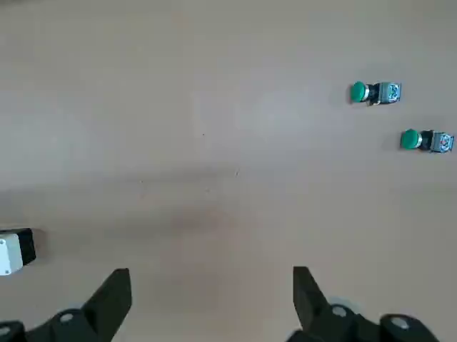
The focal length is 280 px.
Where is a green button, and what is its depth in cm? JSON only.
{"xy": [411, 139], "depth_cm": 51.8}
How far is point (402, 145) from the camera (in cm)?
53.4
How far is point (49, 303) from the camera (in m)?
0.59
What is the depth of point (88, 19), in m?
0.53
